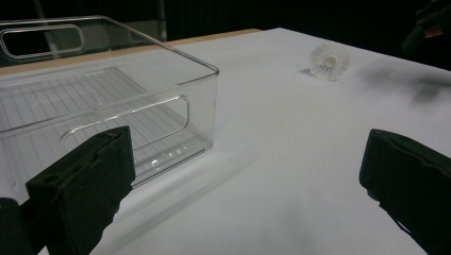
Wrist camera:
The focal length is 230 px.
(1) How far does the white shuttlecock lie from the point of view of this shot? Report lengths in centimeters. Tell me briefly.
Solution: About 39.4cm from the camera.
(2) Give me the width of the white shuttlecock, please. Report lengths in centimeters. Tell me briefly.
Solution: That'd be about 6.2cm.
